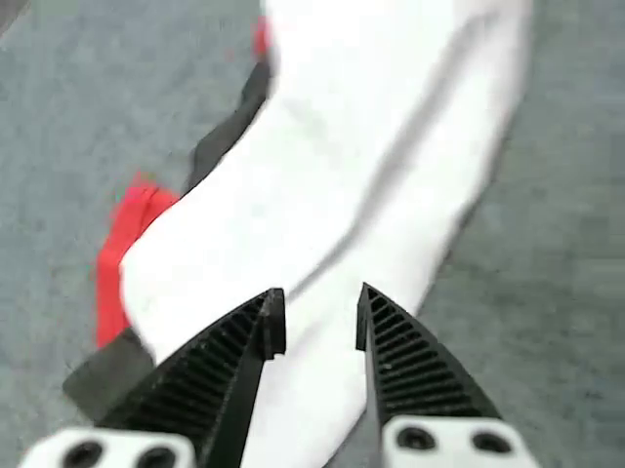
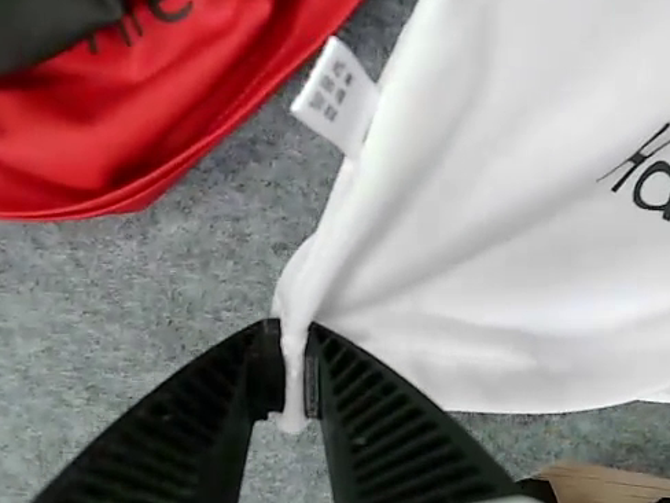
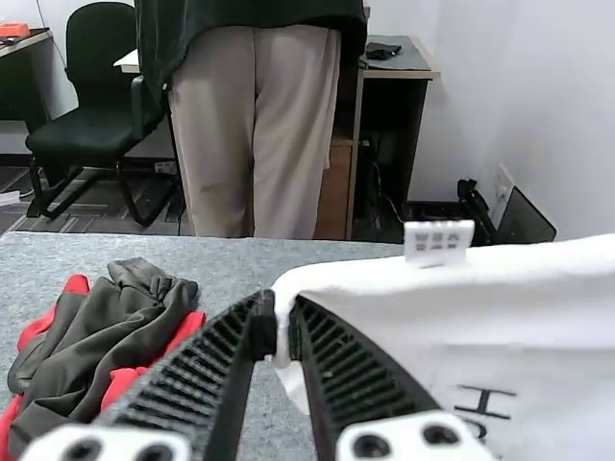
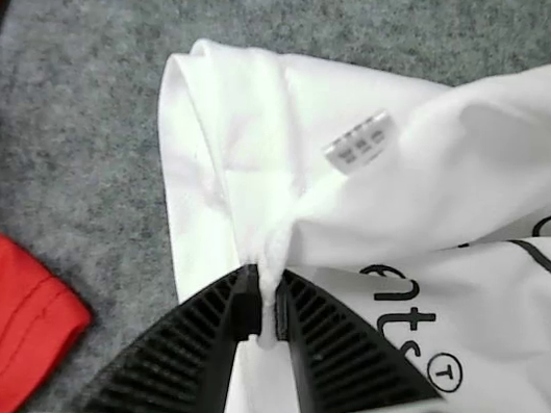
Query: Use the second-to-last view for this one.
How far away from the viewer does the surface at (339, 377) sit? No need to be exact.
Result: 9 cm
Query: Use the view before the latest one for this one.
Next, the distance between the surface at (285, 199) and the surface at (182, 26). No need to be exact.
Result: 39 cm
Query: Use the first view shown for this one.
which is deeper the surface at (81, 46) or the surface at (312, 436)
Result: The surface at (81, 46)
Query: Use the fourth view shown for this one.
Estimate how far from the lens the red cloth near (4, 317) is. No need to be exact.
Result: 15 cm
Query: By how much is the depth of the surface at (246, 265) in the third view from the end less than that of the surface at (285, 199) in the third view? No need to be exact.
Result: 77 cm
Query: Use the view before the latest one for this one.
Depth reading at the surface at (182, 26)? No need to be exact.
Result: 74 cm
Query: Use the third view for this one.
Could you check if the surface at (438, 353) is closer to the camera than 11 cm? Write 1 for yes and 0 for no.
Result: 0
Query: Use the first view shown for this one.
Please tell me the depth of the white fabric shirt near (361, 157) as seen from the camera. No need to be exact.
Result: 26 cm
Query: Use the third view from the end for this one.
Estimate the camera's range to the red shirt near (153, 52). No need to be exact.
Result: 16 cm
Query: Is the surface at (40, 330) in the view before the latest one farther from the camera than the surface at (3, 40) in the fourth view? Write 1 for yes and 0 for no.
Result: 1
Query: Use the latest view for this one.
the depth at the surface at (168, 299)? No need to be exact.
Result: 15 cm
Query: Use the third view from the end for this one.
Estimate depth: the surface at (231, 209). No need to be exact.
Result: 18 cm
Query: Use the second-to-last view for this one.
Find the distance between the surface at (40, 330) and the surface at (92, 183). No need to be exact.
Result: 181 cm
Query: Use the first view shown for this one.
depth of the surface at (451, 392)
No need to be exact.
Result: 9 cm
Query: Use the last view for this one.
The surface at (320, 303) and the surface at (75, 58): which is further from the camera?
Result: The surface at (75, 58)
